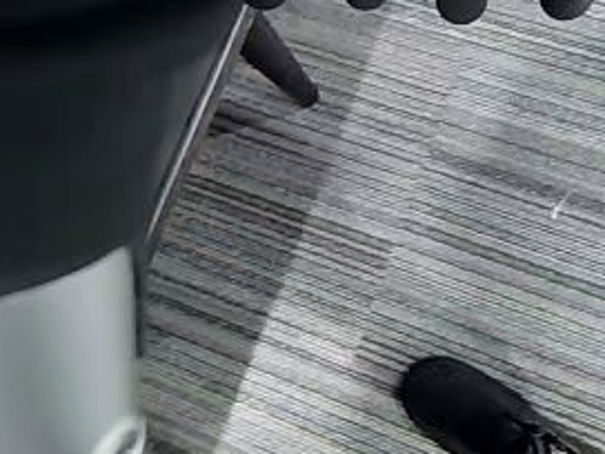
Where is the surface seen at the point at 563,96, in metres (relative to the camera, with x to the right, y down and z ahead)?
(0.230, -0.115, 0.587)

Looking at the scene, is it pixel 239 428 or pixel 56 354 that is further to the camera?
pixel 239 428

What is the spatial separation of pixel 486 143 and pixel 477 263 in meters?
0.11

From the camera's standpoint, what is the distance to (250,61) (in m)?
0.57

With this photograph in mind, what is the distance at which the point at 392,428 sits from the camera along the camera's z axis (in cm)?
59.1

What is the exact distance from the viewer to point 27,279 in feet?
0.22

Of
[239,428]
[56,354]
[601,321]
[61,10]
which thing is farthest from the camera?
[239,428]

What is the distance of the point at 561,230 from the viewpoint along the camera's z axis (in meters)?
0.57

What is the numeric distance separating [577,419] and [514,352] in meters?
0.07

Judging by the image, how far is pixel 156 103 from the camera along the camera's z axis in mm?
66

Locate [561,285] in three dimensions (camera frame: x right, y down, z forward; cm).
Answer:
(21.6, 5.0, 56.6)

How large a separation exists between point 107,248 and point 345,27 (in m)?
0.62

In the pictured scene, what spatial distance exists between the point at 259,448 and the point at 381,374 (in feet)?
0.40

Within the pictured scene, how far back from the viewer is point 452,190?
0.60 meters

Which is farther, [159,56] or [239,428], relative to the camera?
[239,428]

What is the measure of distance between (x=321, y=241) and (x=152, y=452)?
9.03 inches

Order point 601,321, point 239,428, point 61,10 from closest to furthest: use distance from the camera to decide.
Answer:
1. point 61,10
2. point 601,321
3. point 239,428

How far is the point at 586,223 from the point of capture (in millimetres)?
567

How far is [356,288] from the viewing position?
618 mm

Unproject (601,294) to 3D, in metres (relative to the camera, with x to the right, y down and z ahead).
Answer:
(0.246, 0.057, 0.555)

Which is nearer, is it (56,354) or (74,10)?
(74,10)

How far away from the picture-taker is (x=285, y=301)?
2.085ft

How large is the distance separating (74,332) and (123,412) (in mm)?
18
